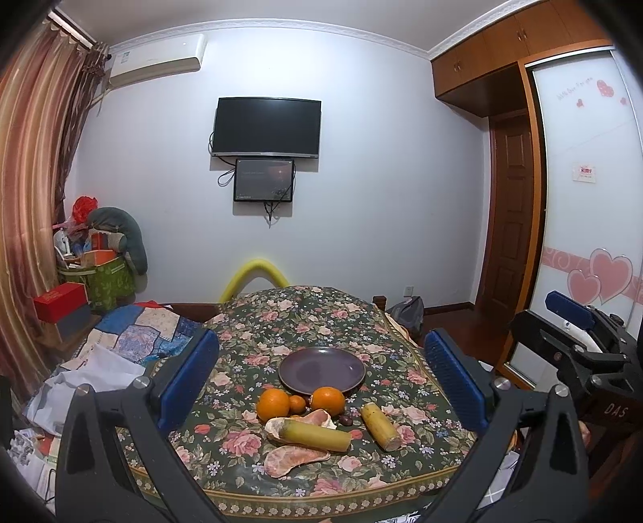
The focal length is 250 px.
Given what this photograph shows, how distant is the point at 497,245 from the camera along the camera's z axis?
6.379 feet

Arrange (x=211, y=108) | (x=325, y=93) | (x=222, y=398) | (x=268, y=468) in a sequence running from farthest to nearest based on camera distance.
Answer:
1. (x=325, y=93)
2. (x=211, y=108)
3. (x=222, y=398)
4. (x=268, y=468)

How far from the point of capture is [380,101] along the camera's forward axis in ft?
5.435

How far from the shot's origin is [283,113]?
147.2 centimetres

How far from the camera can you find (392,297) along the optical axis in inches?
81.42

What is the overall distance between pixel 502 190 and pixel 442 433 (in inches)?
91.64

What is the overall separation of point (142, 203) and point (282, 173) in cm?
106.8

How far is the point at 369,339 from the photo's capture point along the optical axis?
71.5 centimetres

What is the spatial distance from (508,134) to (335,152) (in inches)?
67.60

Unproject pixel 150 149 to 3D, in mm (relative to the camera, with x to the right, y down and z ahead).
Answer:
(-1264, -809, 1358)

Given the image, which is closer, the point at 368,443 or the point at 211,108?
the point at 368,443

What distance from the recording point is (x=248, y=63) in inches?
54.06

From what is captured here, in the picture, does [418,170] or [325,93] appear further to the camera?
[418,170]

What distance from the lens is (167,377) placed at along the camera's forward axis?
0.072 metres

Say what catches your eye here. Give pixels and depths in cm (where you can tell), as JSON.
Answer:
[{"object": "peeled pomelo segment", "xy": [309, 419], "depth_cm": 35.2}, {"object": "purple plate", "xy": [321, 368], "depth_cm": 54.5}, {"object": "counter", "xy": [305, 317], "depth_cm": 83.0}, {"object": "small tangerine", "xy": [297, 403], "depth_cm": 40.3}, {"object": "small dark fruit", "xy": [345, 420], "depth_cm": 37.3}, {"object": "heart-patterned wardrobe door", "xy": [582, 200]}]

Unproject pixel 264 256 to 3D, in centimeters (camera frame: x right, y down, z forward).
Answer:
(-41.1, -2.1, 173.4)

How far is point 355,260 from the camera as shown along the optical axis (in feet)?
6.247

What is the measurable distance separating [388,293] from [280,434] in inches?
73.19
